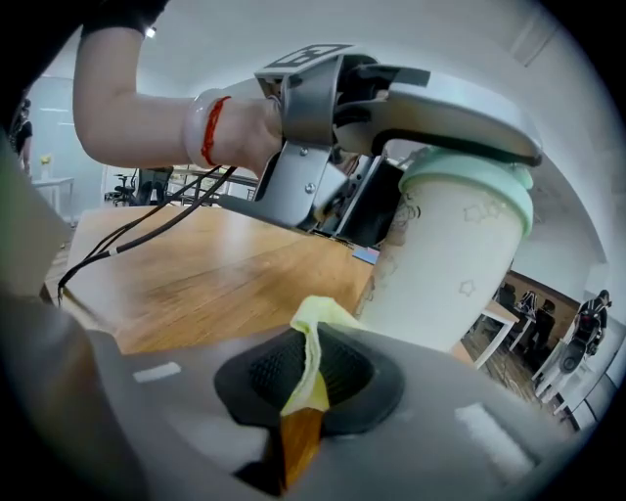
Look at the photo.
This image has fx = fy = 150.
Could you estimate how far the surface at (275, 200) is from the camera, in m?
Somewhere near 0.095 m.
From where the camera sits, does the surface at (208, 337) lie nearer than the surface at (216, 299)?
Yes.
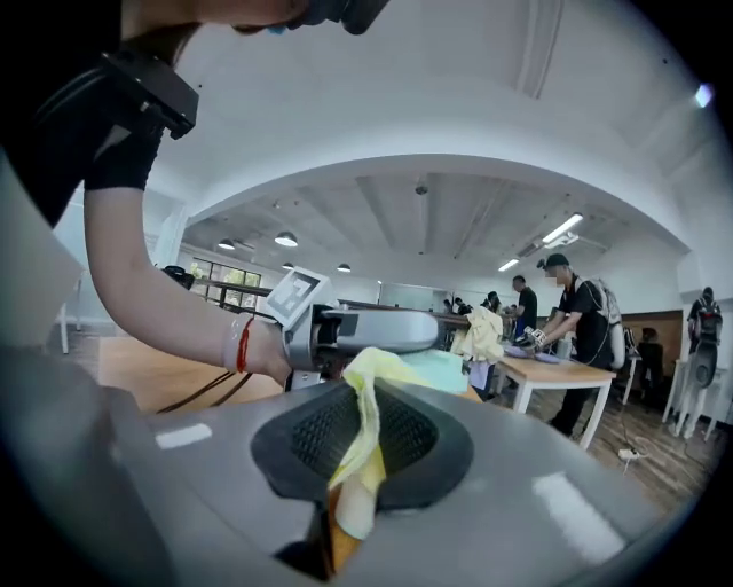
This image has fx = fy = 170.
Could you estimate how far the soft pale-yellow cloth at (364, 427) is from the camera, in m?
Somewhere near 0.092 m.
From where the camera sits, does the surface at (497, 184) lie nearer than the surface at (283, 169)?
No.
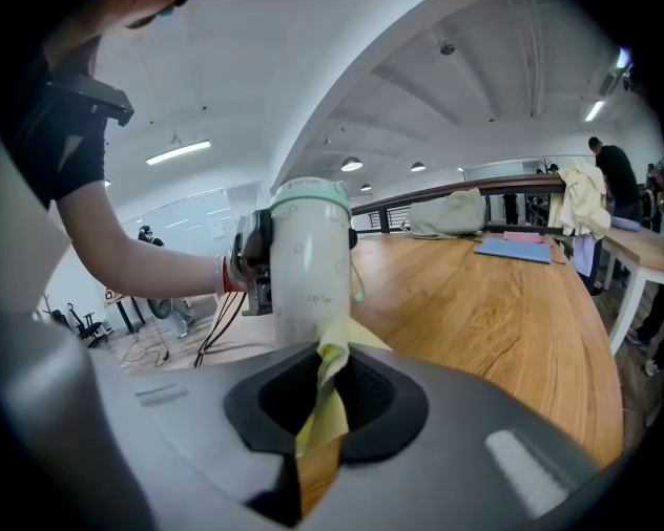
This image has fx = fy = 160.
Could you estimate how far the drink container at (309, 270) is from the camera, in m?
Somewhere near 0.116 m.
From where the camera sits, does the yellow cloth at (332, 363) lie nearer than the surface at (412, 281)?
Yes.
